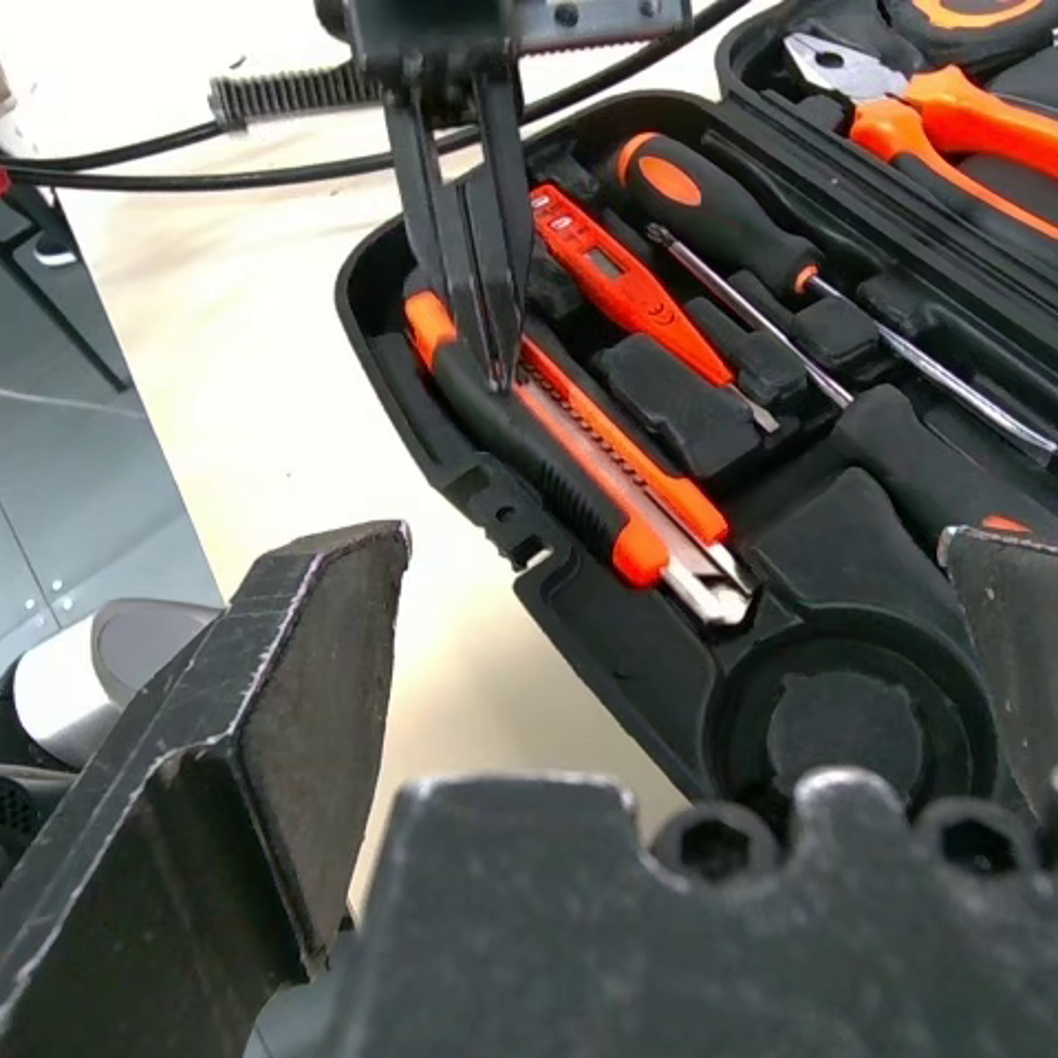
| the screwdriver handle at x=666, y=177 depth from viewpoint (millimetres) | 270 |
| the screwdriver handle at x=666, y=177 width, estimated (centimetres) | 2.3 |
